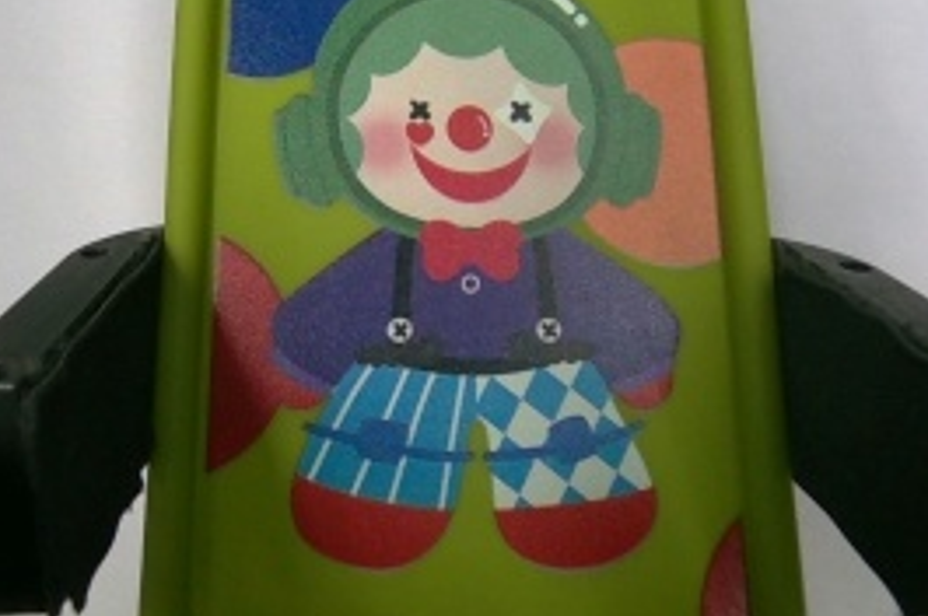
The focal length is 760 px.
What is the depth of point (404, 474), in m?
0.076
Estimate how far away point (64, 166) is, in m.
0.164
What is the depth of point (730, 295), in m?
0.081
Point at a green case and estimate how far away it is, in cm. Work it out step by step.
Pixel: (471, 456)
Edge pixels: (166, 217), (765, 217)
Size in pixels = 765 − 166 = 599 px
Actual size ≈ 6.4 cm
Depth = focal length × actual size ÷ size in pixels = 760 × 6.4 ÷ 599 = 8.1 cm
